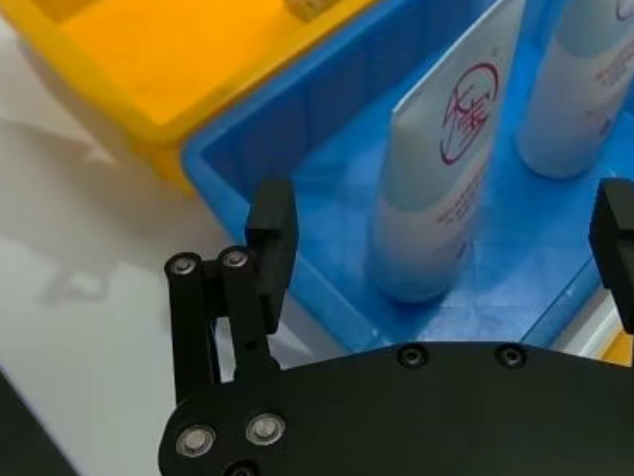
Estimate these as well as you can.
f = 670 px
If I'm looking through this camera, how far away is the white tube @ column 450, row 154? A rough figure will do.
0.24m
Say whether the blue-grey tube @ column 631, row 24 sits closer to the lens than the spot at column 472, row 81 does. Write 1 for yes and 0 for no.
0
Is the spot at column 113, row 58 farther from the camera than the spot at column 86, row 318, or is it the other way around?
the spot at column 113, row 58
